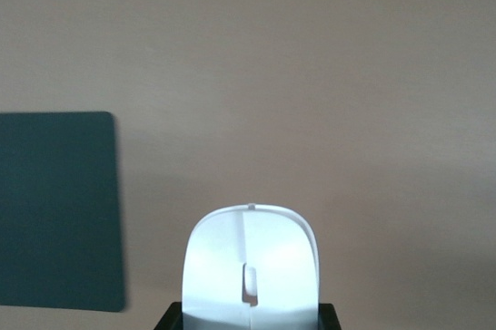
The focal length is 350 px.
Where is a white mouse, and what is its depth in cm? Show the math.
Location: (251, 265)
Edges: (183, 308), (317, 308)
Span in pixels = 317 - 183 = 134 px
Physical span ≈ 5.4 cm
Distance = focal length · physical span / span in pixels = 350 · 5.4 / 134 = 14.1 cm
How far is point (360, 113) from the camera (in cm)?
31.5
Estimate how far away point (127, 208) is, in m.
0.351
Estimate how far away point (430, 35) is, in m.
0.300
